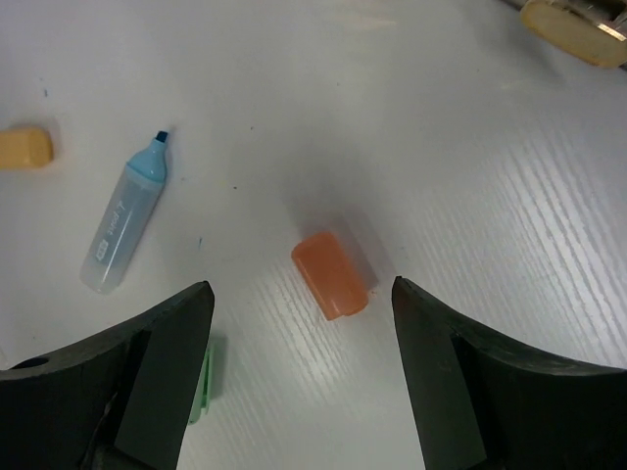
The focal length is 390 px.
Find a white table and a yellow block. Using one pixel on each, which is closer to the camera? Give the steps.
White table: at (441, 117), depth ≈ 17.9 cm
Yellow block: at (24, 146), depth ≈ 22.9 cm
Compare the depths: 17.9 < 22.9
Closer: white table
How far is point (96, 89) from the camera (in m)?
0.229
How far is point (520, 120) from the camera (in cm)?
17.1
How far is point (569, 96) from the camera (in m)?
0.164
